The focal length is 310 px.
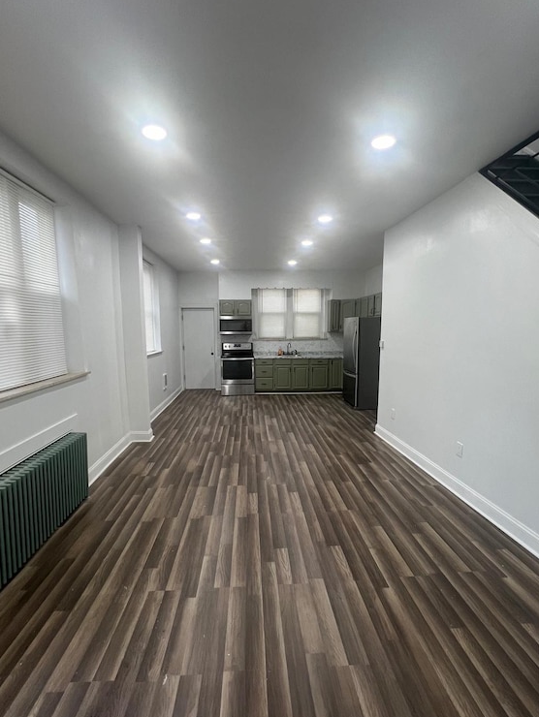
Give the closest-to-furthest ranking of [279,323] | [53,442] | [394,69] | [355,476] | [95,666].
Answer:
[95,666], [394,69], [53,442], [355,476], [279,323]

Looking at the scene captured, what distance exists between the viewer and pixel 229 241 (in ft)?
15.8

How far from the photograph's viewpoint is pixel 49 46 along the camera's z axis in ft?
4.82

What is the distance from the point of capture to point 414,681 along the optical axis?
4.28 feet

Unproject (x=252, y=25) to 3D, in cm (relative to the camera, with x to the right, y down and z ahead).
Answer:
(-8, -146, 142)

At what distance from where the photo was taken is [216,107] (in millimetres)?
1895

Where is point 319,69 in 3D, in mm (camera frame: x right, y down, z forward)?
(253, -1476, 1641)

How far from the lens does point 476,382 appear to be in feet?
8.89

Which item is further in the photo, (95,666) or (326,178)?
(326,178)

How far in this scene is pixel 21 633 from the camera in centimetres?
149

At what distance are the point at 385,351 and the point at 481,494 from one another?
218 centimetres

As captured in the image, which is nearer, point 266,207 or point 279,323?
point 266,207

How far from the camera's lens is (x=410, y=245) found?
147 inches

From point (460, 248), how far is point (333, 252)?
9.81ft

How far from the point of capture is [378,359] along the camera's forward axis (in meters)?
5.72

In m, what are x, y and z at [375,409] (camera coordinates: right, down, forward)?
(2.02, 0.99, 5.88)

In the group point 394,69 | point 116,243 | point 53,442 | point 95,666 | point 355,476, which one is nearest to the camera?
point 95,666

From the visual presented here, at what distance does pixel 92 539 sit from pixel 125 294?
2.82 m

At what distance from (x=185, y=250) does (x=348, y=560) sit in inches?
199

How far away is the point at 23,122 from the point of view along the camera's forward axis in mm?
1999

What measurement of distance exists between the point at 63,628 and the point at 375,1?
127 inches

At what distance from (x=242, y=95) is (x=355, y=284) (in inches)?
237

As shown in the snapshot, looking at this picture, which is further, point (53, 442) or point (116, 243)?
point (116, 243)
